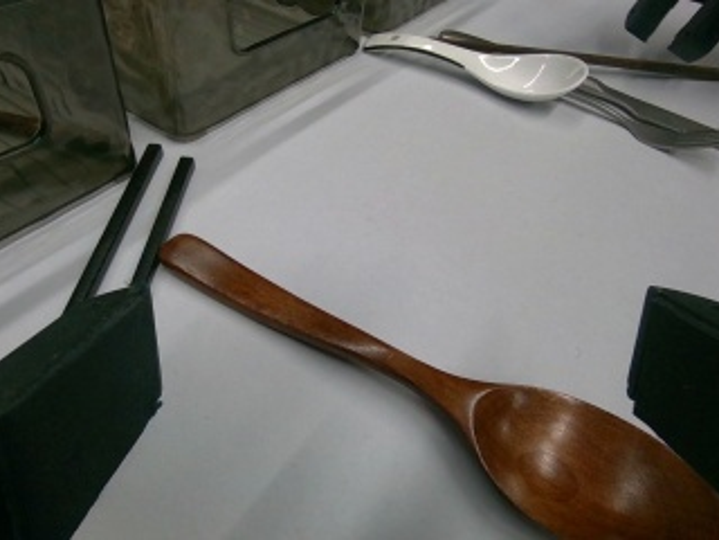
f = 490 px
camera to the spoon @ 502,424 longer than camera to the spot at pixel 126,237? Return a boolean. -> False
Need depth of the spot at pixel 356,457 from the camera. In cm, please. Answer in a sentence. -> The spot at pixel 356,457 lies at roughly 13.5 centimeters from the camera.
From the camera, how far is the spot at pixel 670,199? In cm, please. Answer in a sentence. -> The spot at pixel 670,199 is at a depth of 24.0 centimeters.
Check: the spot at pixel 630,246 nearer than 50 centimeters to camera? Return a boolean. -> True
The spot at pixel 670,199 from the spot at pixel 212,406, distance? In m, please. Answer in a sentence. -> The vector from the spot at pixel 670,199 to the spot at pixel 212,406 has a length of 0.231 meters.
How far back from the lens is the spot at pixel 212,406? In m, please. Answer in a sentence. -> The distance from the camera to the spot at pixel 212,406 is 0.140 meters.
